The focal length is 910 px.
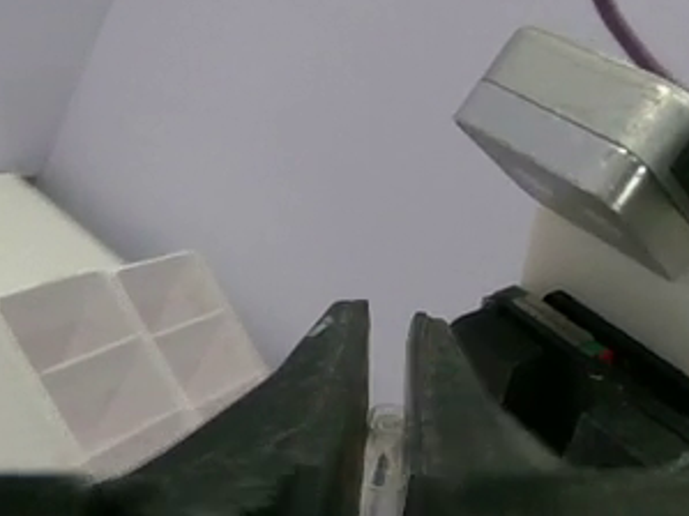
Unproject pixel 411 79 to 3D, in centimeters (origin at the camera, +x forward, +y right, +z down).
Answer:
(78.7, 5.9, -15.6)

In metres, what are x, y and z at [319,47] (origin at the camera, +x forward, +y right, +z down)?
(0.825, -0.022, -0.192)

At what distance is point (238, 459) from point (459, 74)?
2.325ft

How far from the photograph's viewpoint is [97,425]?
0.57 m

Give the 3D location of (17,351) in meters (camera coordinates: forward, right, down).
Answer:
(0.537, -0.186, 0.053)

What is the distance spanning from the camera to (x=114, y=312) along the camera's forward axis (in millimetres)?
588

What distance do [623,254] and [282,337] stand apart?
732 mm

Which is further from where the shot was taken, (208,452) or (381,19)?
(381,19)

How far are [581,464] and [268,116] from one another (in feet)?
2.39

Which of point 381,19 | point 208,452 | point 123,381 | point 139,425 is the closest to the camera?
point 208,452

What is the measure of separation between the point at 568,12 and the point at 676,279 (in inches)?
23.20

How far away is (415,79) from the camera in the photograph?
786 mm

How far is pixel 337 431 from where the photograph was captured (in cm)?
9.7

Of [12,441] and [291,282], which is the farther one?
[291,282]

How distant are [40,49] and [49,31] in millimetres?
20

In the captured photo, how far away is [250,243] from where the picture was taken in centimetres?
89.6

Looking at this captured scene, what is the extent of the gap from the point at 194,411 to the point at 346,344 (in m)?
0.50

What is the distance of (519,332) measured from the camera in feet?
0.61

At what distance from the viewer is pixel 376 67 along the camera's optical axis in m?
0.80

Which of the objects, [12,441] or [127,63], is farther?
[127,63]

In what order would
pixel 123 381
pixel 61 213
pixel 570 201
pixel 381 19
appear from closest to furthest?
pixel 570 201, pixel 123 381, pixel 381 19, pixel 61 213

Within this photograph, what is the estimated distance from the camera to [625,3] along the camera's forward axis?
0.68 metres

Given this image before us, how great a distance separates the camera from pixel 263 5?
2.775 ft
